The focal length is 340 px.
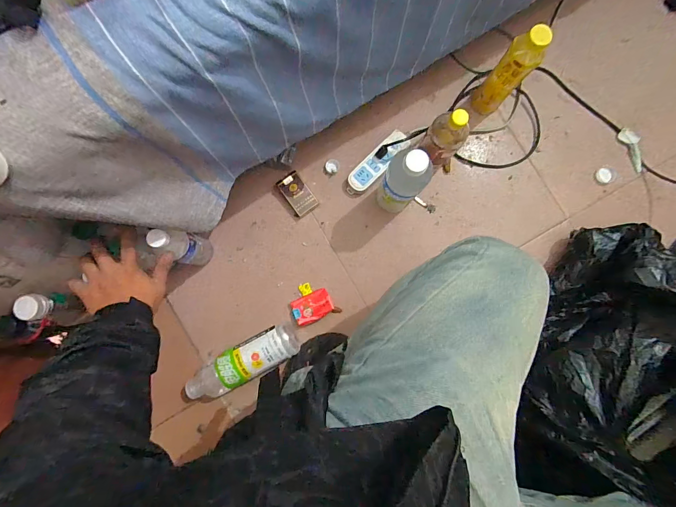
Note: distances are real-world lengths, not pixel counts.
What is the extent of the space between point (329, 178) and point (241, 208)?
0.688 feet

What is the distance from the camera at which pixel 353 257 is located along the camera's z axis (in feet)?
2.48

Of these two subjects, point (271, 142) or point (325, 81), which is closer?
point (325, 81)

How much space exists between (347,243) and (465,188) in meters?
0.29

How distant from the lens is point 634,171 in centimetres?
72.6

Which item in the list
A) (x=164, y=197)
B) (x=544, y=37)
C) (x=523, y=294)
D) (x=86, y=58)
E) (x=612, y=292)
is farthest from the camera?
(x=612, y=292)

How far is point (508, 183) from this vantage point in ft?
2.48

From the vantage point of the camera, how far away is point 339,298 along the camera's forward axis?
746 millimetres

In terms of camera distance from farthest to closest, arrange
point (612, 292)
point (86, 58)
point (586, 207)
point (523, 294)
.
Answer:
point (586, 207), point (612, 292), point (523, 294), point (86, 58)

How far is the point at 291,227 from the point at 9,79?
1.610 ft

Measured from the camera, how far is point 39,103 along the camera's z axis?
332 mm

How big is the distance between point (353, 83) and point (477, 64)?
0.36 meters

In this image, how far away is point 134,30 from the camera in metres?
0.33

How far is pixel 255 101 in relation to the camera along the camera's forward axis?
0.46 meters

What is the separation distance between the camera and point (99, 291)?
513mm

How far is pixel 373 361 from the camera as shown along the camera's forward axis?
1.395ft

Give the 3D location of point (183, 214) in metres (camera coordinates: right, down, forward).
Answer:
(-0.246, -0.062, 0.536)

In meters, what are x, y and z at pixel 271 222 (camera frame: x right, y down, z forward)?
(-0.150, -0.070, 0.755)

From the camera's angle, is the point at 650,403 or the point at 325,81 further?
the point at 650,403

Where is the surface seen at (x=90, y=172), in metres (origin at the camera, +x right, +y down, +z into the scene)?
(-0.289, -0.094, 0.392)

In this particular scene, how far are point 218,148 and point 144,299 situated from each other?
26.5 cm

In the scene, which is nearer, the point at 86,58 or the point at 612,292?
the point at 86,58

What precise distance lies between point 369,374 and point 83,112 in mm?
426
